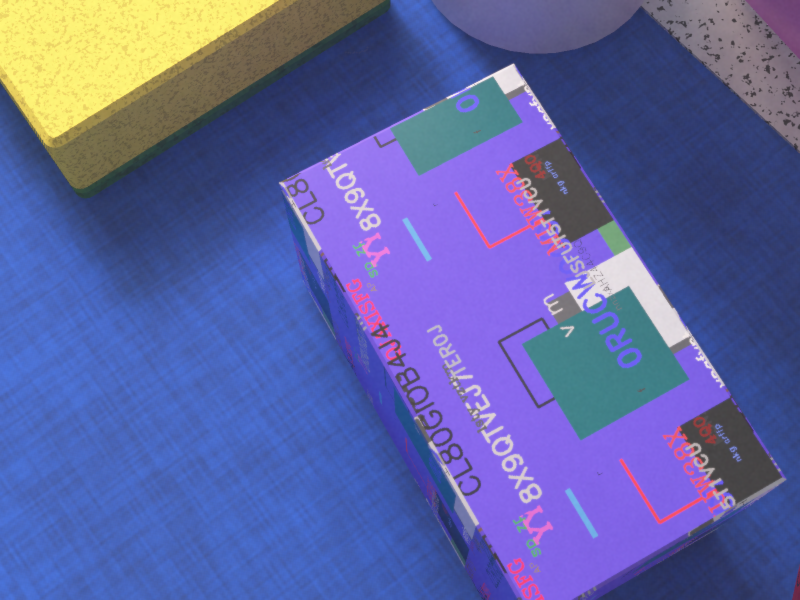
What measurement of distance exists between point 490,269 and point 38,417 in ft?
0.466

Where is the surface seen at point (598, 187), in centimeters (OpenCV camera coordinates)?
(5.8, -3.3, 38.5)

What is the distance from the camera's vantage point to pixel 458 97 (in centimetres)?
31.4

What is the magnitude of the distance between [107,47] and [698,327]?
7.09 inches

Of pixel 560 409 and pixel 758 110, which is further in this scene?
pixel 758 110

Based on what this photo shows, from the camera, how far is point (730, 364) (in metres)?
0.367

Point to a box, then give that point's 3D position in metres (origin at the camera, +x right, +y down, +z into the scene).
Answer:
(520, 349), at (0.027, 0.011, 0.294)

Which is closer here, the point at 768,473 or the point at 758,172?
the point at 768,473

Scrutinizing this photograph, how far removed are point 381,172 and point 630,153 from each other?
10.8 cm

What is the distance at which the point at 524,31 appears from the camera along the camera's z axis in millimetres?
386

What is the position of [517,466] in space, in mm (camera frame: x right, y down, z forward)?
(25, 36, 286)

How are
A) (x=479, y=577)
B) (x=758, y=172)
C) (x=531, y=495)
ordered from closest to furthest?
(x=531, y=495)
(x=479, y=577)
(x=758, y=172)

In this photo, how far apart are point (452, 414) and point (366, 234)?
4.6 centimetres

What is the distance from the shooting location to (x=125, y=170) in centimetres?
38.4

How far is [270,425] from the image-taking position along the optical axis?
1.192 ft

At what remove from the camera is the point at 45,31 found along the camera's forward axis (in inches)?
14.18

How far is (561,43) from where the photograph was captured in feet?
1.288

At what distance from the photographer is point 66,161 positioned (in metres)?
0.360
